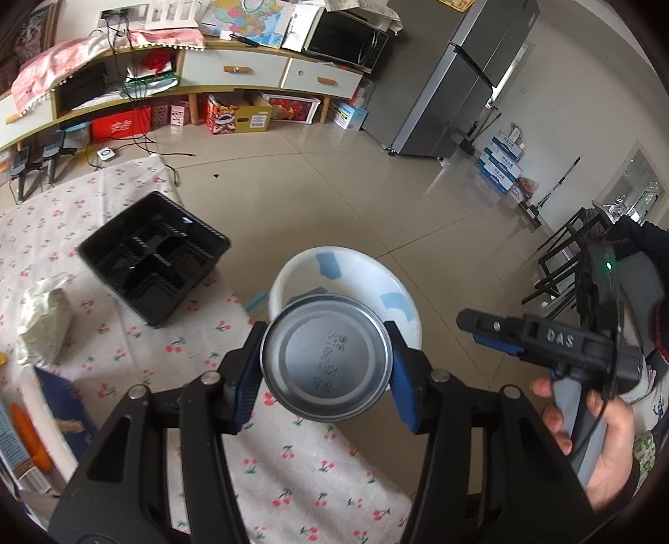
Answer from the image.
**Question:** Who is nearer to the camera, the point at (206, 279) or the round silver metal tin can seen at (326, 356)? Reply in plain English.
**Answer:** The round silver metal tin can seen at (326, 356) is in front.

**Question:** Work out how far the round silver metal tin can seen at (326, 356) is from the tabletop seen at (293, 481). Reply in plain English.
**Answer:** roughly 15.0 cm

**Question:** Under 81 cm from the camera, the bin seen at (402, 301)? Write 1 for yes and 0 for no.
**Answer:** 1

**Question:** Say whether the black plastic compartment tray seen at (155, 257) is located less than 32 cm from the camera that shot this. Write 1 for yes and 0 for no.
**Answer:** 1

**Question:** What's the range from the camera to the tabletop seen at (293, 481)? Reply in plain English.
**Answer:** Its depth is about 14.7 cm.

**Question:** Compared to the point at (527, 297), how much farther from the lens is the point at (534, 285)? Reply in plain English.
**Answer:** The point at (534, 285) sits 22.7 cm further back.

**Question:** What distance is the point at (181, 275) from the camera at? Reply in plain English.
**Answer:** 20.7 cm.

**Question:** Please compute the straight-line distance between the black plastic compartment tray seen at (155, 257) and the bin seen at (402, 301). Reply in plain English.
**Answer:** Around 29.6 cm.

